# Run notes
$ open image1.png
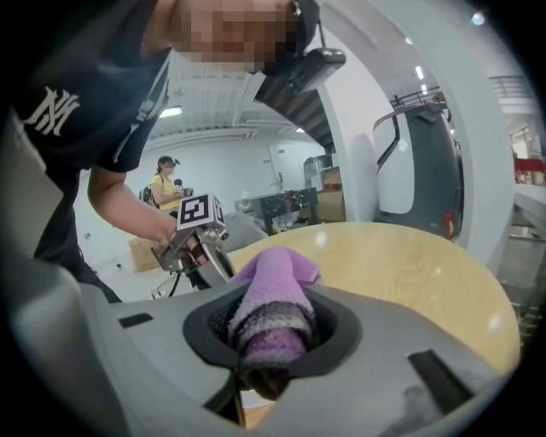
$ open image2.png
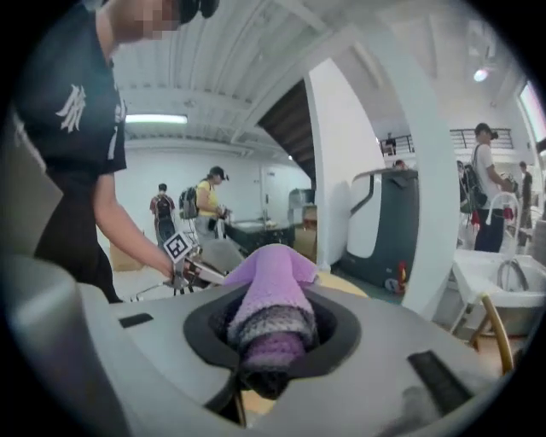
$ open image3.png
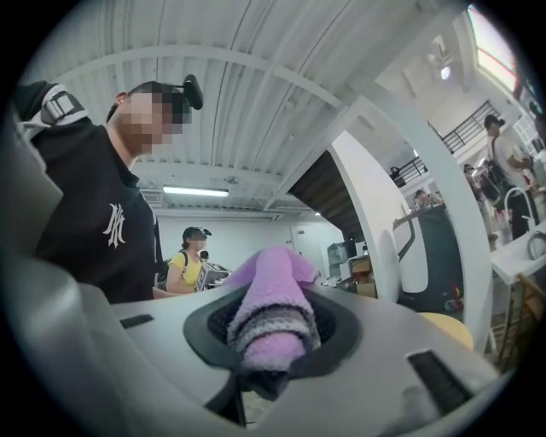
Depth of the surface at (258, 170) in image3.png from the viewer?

2.22 meters

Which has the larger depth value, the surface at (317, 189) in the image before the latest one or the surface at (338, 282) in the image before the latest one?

the surface at (317, 189) in the image before the latest one

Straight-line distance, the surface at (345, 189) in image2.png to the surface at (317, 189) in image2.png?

0.43 meters

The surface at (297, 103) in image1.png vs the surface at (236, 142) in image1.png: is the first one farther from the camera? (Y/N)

N

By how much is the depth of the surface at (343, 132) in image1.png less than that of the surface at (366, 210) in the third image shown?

0.41 meters

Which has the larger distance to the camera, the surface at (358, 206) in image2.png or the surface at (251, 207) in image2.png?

the surface at (251, 207) in image2.png

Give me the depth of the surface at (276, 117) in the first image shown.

2.50 meters

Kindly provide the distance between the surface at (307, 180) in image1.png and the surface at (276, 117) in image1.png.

1.71 meters

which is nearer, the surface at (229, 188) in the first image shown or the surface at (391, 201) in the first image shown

the surface at (391, 201) in the first image shown

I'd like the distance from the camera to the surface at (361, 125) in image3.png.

3.19 meters

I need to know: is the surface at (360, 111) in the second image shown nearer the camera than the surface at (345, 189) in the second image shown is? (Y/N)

N

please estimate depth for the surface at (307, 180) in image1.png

2.21 meters

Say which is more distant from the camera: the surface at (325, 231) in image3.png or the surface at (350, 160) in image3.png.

the surface at (325, 231) in image3.png

